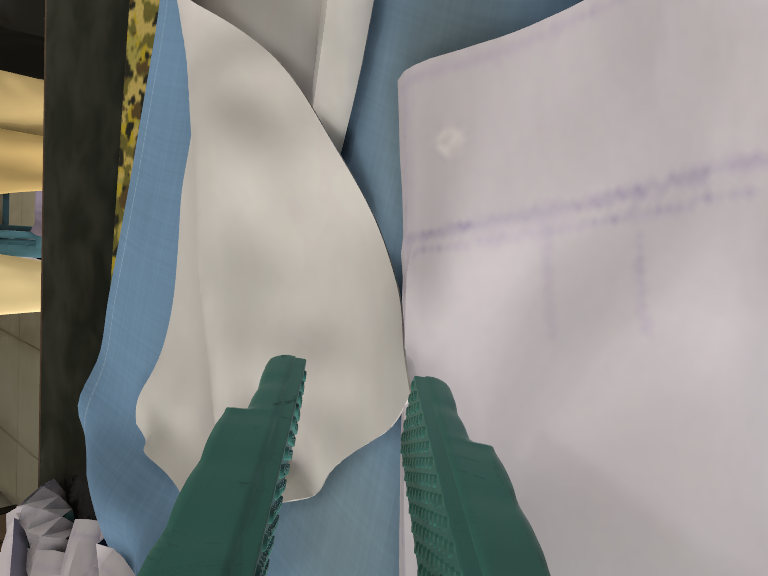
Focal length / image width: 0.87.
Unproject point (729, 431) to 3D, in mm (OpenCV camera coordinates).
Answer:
(89, 37, 173)

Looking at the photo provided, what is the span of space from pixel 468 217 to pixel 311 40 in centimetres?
12.0

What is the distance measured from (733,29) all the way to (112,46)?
0.383m

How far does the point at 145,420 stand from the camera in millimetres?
400

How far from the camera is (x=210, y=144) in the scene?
28.8 cm

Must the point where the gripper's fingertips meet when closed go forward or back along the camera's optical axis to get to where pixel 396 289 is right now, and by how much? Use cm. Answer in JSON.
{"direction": "forward", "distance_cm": 4.7}

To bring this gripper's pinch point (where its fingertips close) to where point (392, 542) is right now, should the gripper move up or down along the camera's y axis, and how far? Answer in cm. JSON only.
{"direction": "down", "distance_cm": 6.5}

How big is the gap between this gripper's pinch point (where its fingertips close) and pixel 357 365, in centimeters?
6.7

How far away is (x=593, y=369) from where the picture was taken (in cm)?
19.8

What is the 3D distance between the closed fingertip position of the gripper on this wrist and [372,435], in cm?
6.6

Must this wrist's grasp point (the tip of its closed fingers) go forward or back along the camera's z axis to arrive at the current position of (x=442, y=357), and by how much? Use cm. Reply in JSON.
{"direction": "forward", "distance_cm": 2.7}

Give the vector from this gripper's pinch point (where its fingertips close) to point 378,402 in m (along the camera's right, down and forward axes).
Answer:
(0.007, 0.010, 0.058)

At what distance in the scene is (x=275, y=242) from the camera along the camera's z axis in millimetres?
283

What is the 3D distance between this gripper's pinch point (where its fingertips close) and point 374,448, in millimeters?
71

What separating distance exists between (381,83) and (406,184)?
1.97 inches

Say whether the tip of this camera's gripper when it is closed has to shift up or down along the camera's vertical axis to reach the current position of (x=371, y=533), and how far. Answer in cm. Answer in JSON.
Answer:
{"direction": "down", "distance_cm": 6.4}

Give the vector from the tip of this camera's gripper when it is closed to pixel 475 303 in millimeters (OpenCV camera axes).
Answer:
(40, -30, 20)

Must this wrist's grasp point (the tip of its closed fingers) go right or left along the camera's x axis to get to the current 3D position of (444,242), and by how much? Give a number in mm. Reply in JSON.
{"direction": "right", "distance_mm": 29}

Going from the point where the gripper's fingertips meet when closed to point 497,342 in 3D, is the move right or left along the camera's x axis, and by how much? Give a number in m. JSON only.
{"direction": "right", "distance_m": 0.047}

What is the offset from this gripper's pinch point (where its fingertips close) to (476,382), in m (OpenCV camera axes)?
(0.041, -0.003, 0.023)
